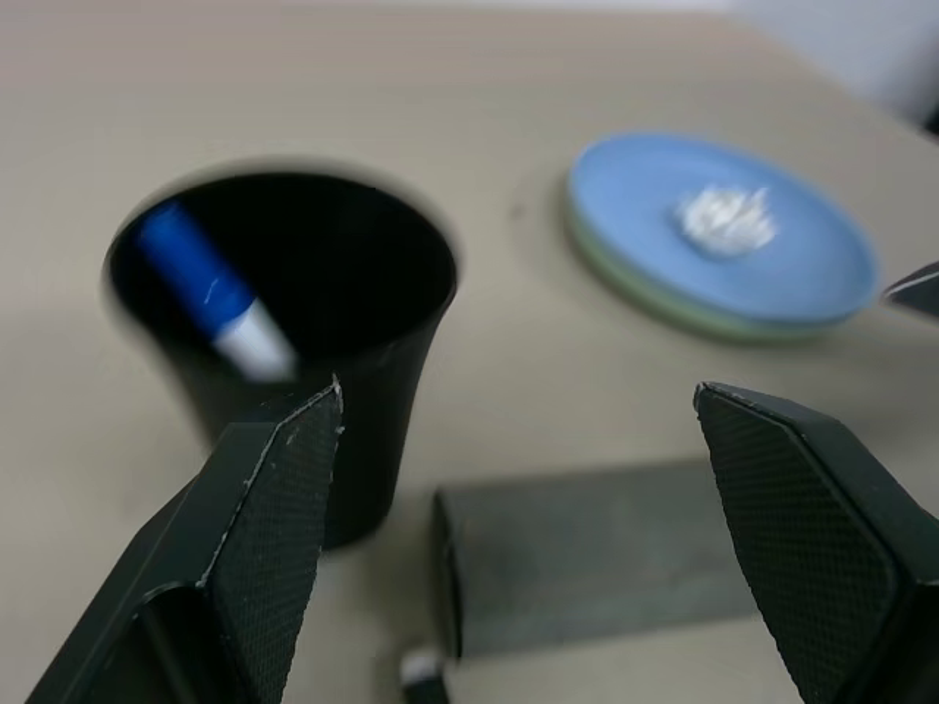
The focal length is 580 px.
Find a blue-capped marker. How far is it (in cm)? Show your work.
Pixel: (220, 301)
Opposite edges: (193, 317), (241, 279)
Apparent size = sqrt((241 - 193)**2 + (317 - 279)**2) = 61 px
True size ~ 1.8 cm
Distance from the camera = focal length * true size / apparent size = 580 * 1.8 / 61 = 17.1 cm
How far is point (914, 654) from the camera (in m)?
0.058
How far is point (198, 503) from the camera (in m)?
0.064
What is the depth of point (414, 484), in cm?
24.1
